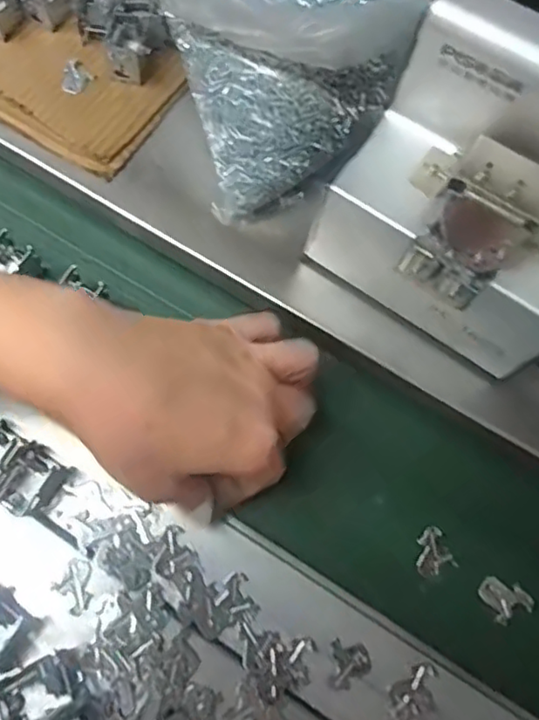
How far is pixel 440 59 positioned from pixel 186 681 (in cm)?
30.2

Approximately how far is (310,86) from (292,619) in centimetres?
27.1

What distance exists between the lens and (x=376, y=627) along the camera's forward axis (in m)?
0.34

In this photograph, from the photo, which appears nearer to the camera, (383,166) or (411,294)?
(383,166)

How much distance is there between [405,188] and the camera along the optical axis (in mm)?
287

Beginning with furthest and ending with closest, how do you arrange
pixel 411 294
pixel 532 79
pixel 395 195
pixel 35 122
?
pixel 35 122 → pixel 411 294 → pixel 395 195 → pixel 532 79

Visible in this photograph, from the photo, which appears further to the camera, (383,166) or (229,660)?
(229,660)

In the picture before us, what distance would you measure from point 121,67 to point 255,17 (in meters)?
0.12

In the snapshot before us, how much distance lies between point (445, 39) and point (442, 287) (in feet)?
0.36

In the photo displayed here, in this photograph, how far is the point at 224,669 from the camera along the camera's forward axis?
0.33m

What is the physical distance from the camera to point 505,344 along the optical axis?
0.31 meters

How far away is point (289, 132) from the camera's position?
1.091 feet

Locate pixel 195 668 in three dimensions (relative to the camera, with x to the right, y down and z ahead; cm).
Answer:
(-3.6, 14.2, 32.3)

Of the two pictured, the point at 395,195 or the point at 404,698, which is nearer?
the point at 395,195

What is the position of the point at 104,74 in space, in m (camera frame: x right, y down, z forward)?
(-0.105, -0.182, 0.372)

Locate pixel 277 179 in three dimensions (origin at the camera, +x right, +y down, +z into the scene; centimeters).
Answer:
(0.5, -10.5, 35.0)

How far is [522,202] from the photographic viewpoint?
0.26 m

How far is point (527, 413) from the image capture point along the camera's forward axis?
15.12 inches

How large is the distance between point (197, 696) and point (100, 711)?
0.04m

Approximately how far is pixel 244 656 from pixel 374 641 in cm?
6.4

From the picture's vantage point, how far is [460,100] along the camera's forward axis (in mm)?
271

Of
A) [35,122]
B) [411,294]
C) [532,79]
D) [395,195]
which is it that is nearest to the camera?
[532,79]

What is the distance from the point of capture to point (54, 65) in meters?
0.37
